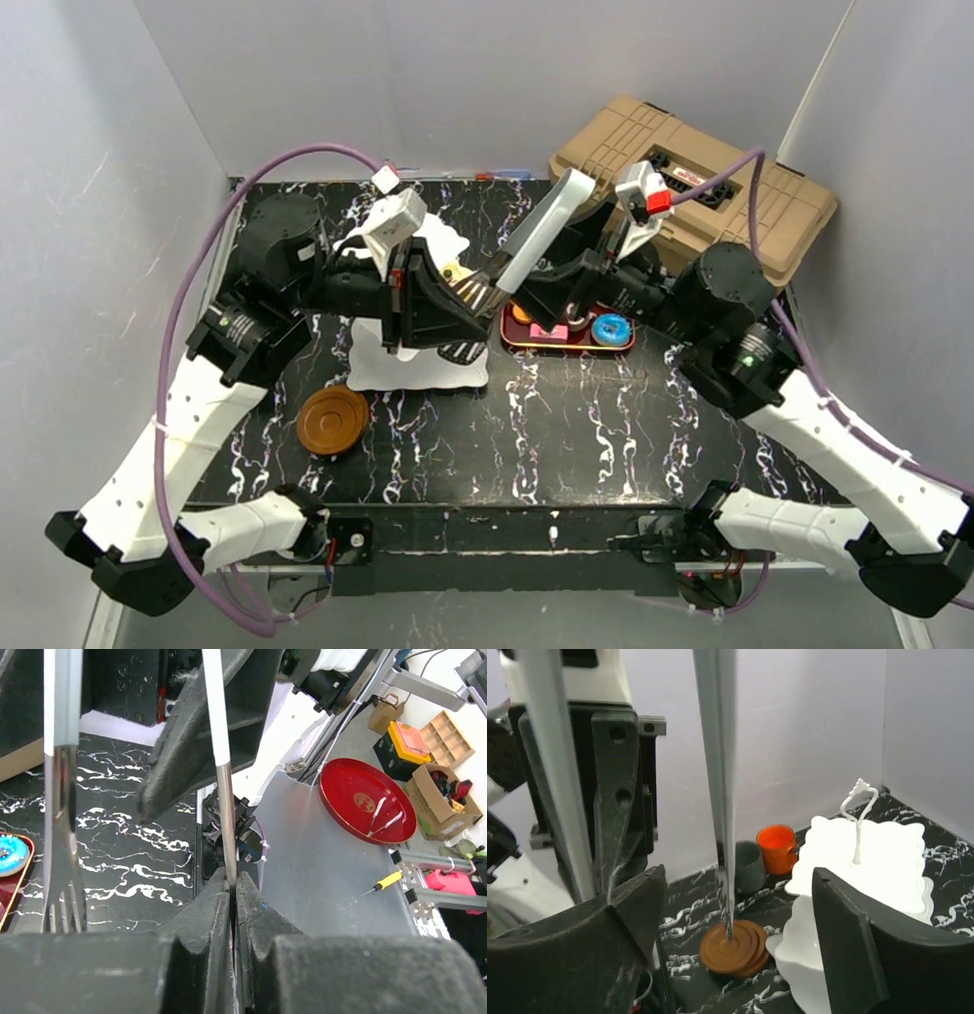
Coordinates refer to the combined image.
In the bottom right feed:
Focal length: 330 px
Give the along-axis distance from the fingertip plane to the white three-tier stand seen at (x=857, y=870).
13.8 cm.
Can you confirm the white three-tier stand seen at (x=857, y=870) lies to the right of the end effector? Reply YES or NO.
YES.
